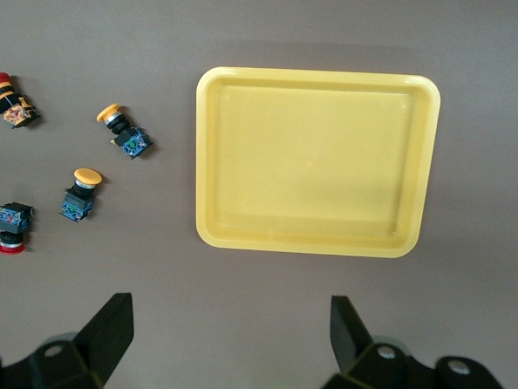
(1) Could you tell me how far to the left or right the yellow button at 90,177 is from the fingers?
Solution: 24.2 centimetres to the left
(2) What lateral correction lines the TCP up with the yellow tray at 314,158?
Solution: 9.9 centimetres to the right
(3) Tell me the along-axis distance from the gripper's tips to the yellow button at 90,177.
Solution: roughly 35.6 centimetres
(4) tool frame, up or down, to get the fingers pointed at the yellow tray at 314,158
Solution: up
